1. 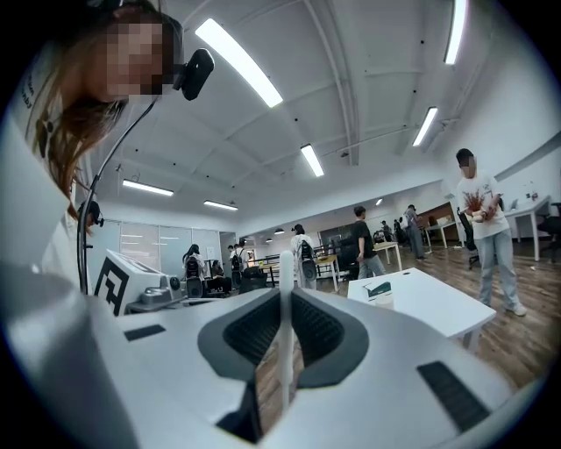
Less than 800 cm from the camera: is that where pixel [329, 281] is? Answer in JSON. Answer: {"value": true}
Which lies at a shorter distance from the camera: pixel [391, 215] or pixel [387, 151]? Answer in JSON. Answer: {"value": "pixel [387, 151]"}
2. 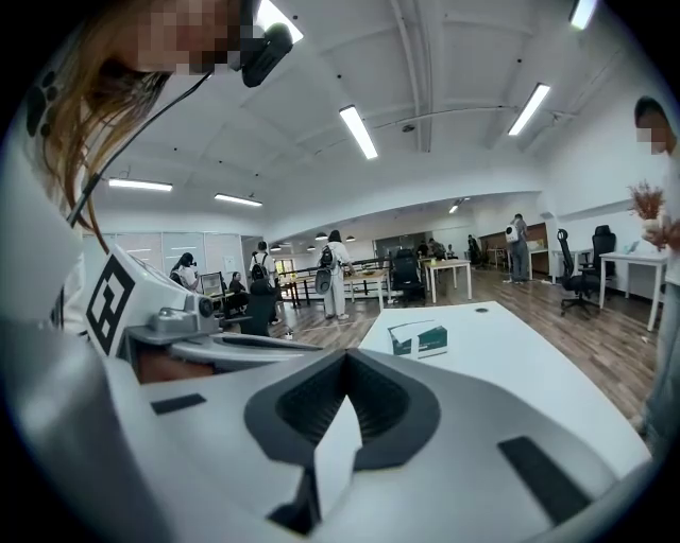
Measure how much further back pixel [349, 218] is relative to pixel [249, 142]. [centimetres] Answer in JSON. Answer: {"value_cm": 161}
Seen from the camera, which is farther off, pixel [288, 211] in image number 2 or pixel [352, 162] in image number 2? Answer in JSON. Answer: {"value": "pixel [288, 211] in image number 2"}
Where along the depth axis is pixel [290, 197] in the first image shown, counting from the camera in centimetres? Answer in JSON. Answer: {"value_cm": 478}
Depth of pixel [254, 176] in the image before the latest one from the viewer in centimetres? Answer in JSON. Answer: {"value_cm": 420}
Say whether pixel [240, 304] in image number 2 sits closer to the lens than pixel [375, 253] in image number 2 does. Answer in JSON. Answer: {"value": true}
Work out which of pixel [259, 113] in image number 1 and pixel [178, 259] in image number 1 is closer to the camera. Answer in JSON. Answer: {"value": "pixel [259, 113] in image number 1"}
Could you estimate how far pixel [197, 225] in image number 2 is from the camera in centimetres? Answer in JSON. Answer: {"value_cm": 321}
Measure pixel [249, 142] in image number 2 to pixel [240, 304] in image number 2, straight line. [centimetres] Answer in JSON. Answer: {"value_cm": 373}
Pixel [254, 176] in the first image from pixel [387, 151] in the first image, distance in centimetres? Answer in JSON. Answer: {"value_cm": 445}
